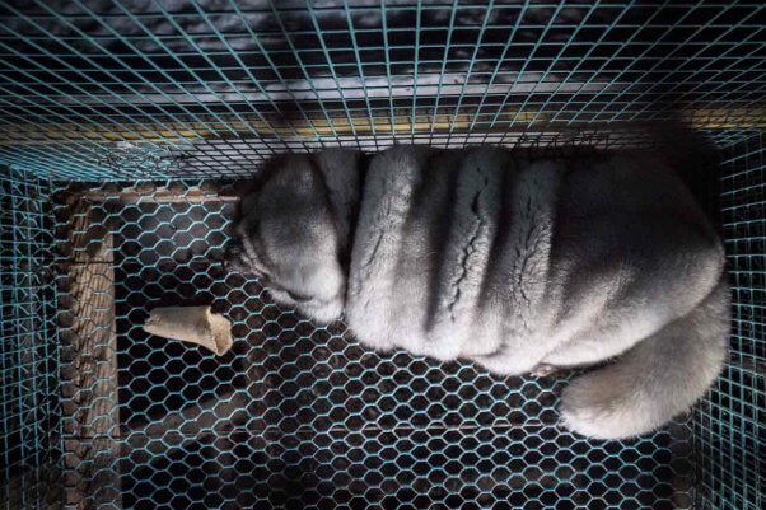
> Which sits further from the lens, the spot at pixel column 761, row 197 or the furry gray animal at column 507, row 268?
The more distant is the spot at pixel column 761, row 197.
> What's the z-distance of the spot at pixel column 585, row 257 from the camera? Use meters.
It's roughly 0.809m from the lens.
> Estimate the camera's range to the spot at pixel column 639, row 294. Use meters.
Maybe 0.804m.
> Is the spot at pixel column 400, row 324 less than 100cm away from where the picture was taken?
Yes
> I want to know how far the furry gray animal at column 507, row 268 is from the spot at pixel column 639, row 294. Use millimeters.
174mm
